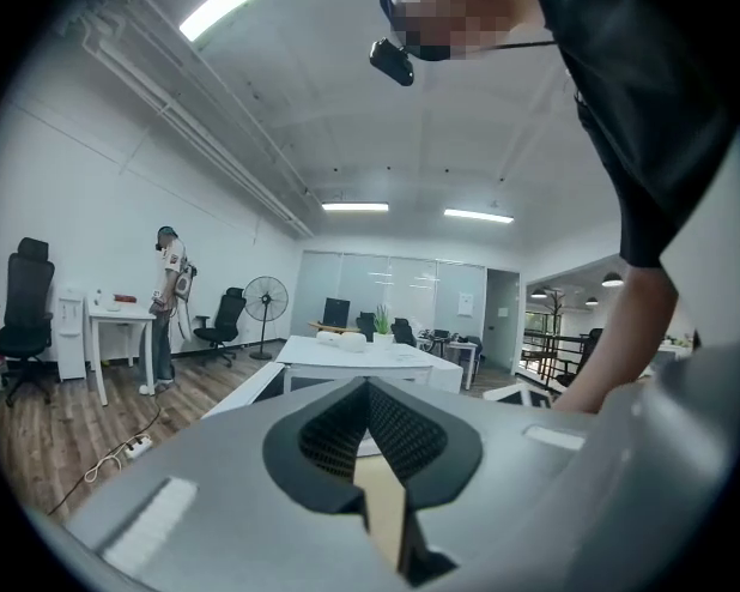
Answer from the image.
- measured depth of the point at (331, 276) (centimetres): 445
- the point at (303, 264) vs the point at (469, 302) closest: point at (469, 302)
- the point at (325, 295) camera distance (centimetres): 439
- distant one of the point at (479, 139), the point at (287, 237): point at (287, 237)
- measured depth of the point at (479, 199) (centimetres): 349
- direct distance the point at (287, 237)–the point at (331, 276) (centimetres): 150
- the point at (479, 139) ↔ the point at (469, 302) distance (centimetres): 329
